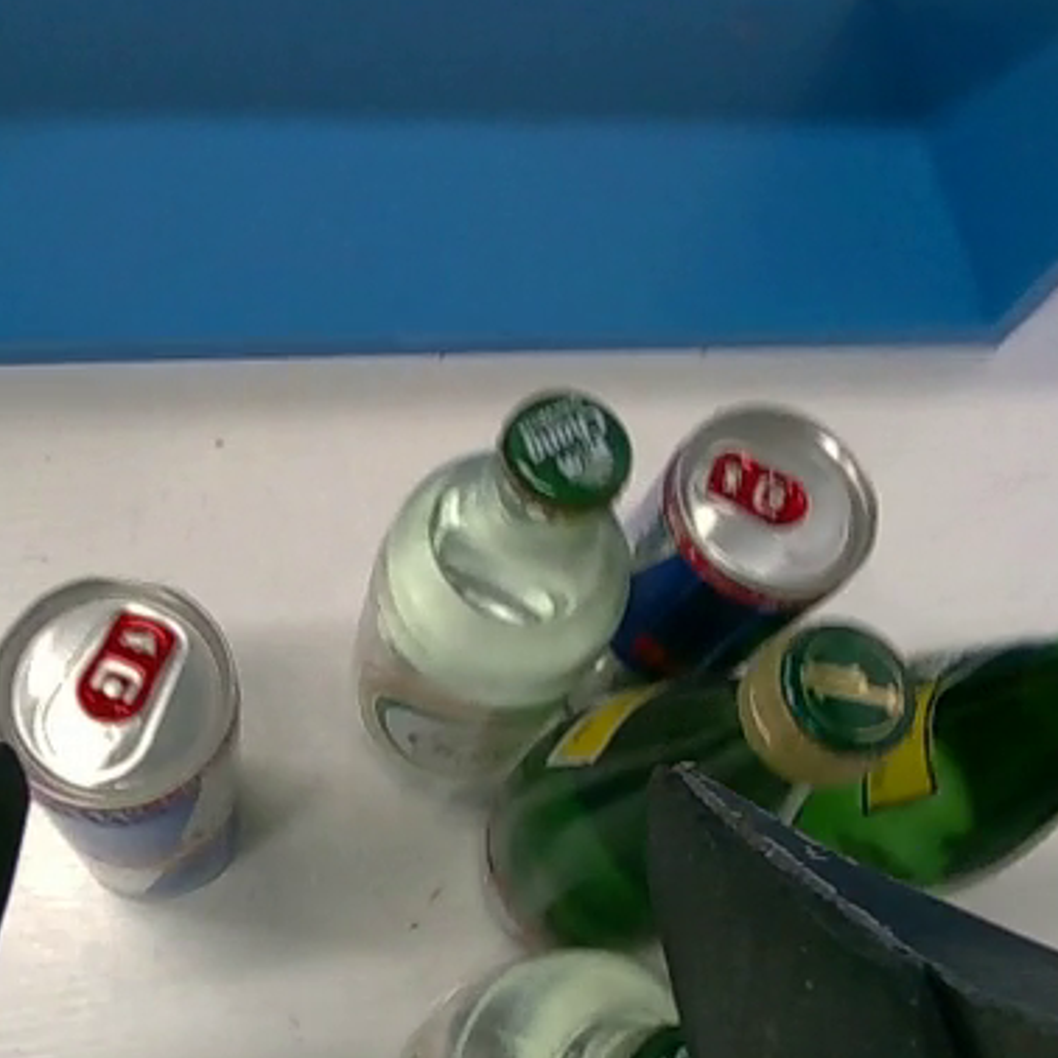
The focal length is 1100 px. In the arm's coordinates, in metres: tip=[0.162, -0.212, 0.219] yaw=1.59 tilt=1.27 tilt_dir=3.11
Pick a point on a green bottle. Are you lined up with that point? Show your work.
Green bottle: pixel (1023, 726)
Going straight down, the gripper lands at: (243, 957)
Gap right in the image ≈ 0.160 m
Gap up in the image ≈ 0.039 m
Image right, in the arm's axes = (cos(yaw), sin(yaw)) = (cos(1.59), sin(1.59)) = (-0.019, 1.000)
Image up, in the arm's axes = (-sin(yaw), cos(yaw)) = (-1.000, -0.019)
Move = gap right · image right + gap up · image up = 0.160 · (-0.019, 1.000) + 0.039 · (-1.000, -0.019) = (-0.042, 0.159) m
Goal = tip + move = (0.162, -0.212) + (-0.042, 0.159) = (0.120, -0.053) m
Distance to move = √((-0.042)² + 0.159²) = 0.164 m
Lined up (within 0.02 m)? 0.164 ≥ 0.02, so no
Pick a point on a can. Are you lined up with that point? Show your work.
Can: pixel (113, 689)
Going straight down, the gripper lands at: (243, 957)
Gap right in the image ≈ -0.036 m
Gap up in the image ≈ 0.039 m
Image right, in the arm's axes = (cos(yaw), sin(yaw)) = (cos(1.59), sin(1.59)) = (-0.019, 1.000)
Image up, in the arm's axes = (-sin(yaw), cos(yaw)) = (-1.000, -0.019)
Move = gap right · image right + gap up · image up = -0.036 · (-0.019, 1.000) + 0.039 · (-1.000, -0.019) = (-0.038, -0.037) m
Goal = tip + move = (0.162, -0.212) + (-0.038, -0.037) = (0.124, -0.249) m
Distance to move = √((-0.038)² + (-0.037)²) = 0.053 m
Lined up (within 0.02 m)? 0.053 ≥ 0.02, so no
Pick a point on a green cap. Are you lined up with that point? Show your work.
Green cap: pixel (566, 452)
Going straight down, the gripper lands at: (243, 957)
Gap right in the image ≈ 0.051 m
Gap up in the image ≈ 0.082 m
Image right, in the arm's axes = (cos(yaw), sin(yaw)) = (cos(1.59), sin(1.59)) = (-0.019, 1.000)
Image up, in the arm's axes = (-sin(yaw), cos(yaw)) = (-1.000, -0.019)
Move = gap right · image right + gap up · image up = 0.051 · (-0.019, 1.000) + 0.082 · (-1.000, -0.019) = (-0.083, 0.049) m
Goal = tip + move = (0.162, -0.212) + (-0.083, 0.049) = (0.079, -0.163) m
Distance to move = √((-0.083)² + 0.049²) = 0.096 m
Lined up (within 0.02 m)? 0.096 ≥ 0.02, so no
